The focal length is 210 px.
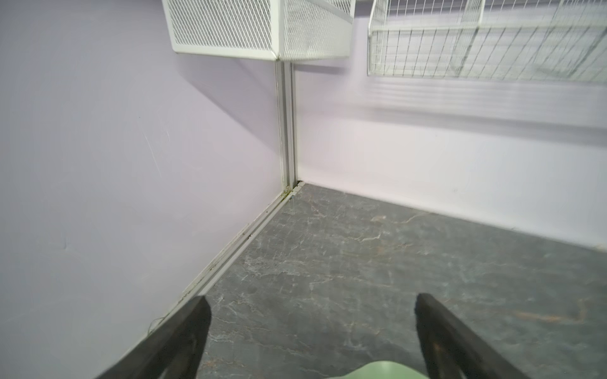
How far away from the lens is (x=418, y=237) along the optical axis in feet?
1.327

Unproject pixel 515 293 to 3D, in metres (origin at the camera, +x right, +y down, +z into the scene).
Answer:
(0.303, 0.145, 0.309)

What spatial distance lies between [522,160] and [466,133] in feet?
0.345

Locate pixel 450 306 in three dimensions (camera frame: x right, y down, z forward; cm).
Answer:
(19.8, 15.5, 29.4)

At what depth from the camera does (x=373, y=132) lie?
1.574 feet

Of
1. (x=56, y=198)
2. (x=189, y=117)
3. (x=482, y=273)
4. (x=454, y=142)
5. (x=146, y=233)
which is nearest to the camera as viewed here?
(x=56, y=198)

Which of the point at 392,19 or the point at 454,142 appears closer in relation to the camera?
the point at 392,19

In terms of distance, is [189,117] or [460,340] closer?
[460,340]

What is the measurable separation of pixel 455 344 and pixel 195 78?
37.3 cm

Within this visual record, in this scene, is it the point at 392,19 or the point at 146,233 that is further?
the point at 392,19

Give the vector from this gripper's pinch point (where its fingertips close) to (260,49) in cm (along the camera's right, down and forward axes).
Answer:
(-4.2, -17.0, 10.3)

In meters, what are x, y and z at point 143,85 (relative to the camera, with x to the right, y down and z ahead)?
(-0.194, -0.112, 0.252)

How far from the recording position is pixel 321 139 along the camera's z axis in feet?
1.755

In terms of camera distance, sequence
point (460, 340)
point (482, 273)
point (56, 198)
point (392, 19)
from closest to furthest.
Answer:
point (460, 340), point (56, 198), point (482, 273), point (392, 19)

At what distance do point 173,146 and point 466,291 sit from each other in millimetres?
466

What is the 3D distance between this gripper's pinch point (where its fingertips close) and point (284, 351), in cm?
20.5

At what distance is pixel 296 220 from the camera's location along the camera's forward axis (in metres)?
0.446

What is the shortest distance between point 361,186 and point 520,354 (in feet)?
1.185

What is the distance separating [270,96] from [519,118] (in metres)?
0.473

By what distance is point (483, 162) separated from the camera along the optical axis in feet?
1.376

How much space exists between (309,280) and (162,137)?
281 mm

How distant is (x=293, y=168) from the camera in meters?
0.588

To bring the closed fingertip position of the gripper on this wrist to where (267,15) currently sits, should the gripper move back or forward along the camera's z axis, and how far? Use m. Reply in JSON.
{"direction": "forward", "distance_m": 0.092}

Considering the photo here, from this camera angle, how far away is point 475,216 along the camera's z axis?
456 mm

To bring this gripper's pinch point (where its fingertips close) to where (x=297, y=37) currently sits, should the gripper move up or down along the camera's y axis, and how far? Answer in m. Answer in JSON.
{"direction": "up", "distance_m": 0.192}

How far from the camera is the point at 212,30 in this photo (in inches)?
8.31

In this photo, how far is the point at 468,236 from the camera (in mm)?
406
